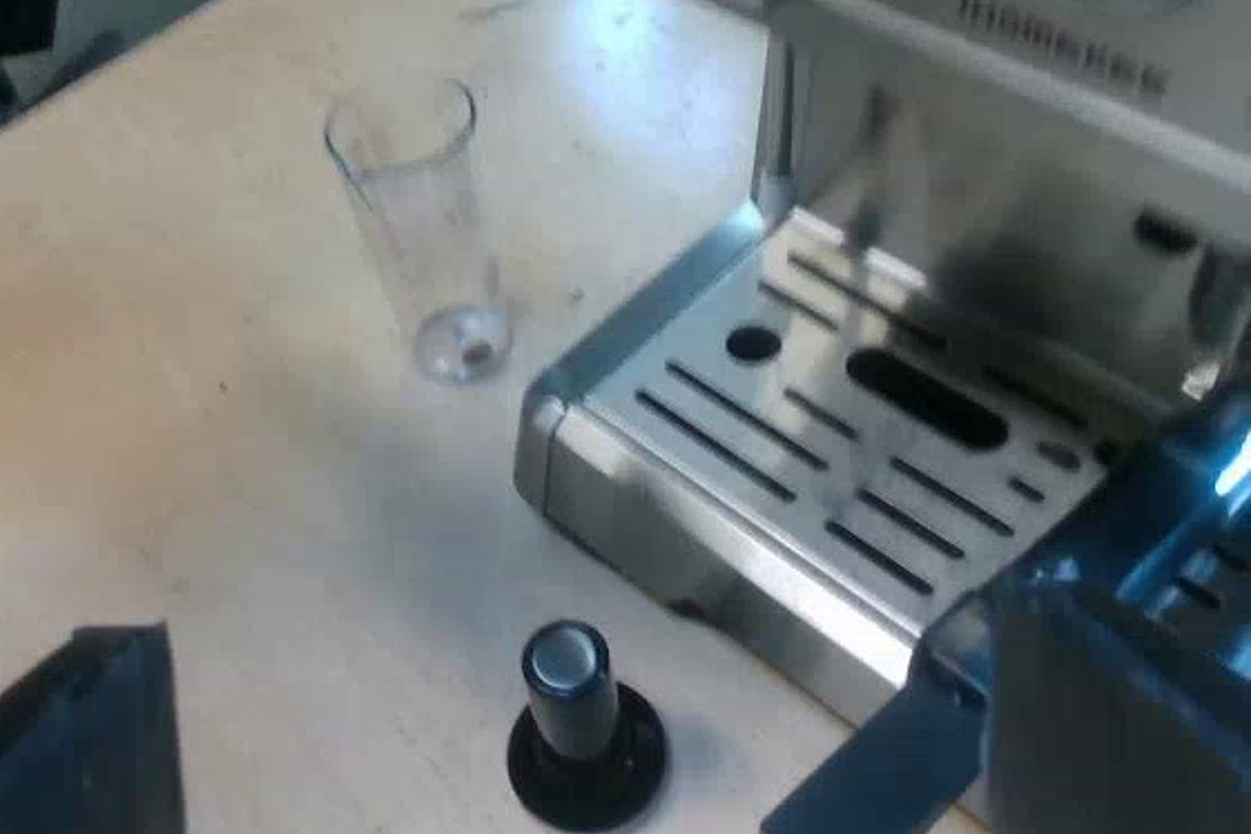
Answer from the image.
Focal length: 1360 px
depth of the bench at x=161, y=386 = 55.6 centimeters
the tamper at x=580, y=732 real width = 4.6 centimeters
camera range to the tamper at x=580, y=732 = 38.9 centimeters
